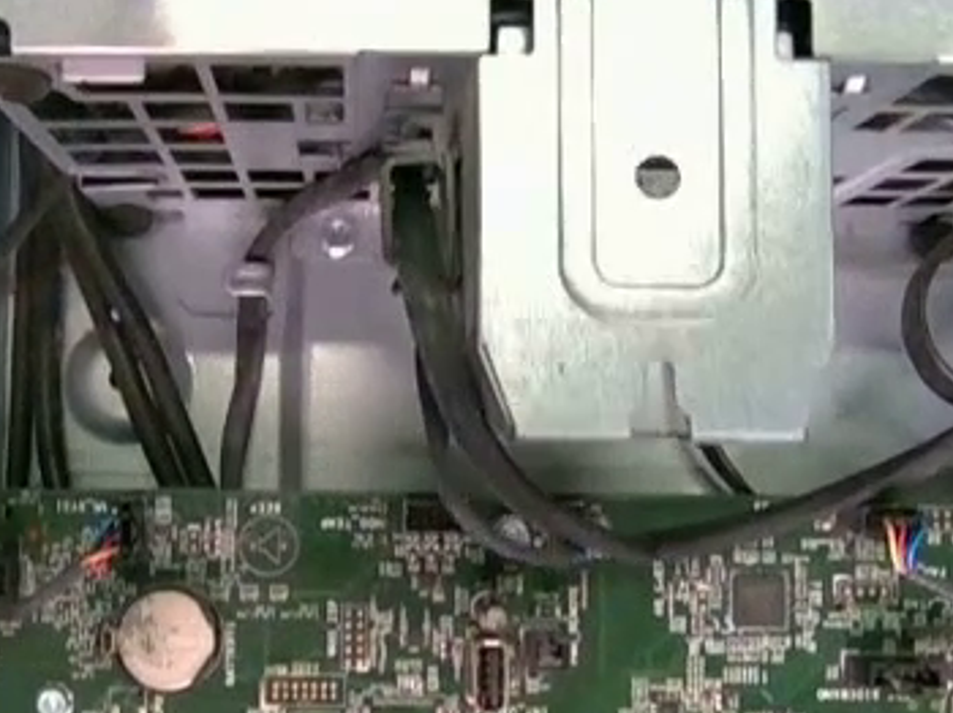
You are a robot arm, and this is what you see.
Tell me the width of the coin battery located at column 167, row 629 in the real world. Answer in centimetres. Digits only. 2.0
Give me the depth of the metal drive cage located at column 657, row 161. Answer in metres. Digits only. 0.148
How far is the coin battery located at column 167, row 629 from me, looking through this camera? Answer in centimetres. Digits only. 21.8
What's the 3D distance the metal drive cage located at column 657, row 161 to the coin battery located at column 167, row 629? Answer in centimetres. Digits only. 13.1
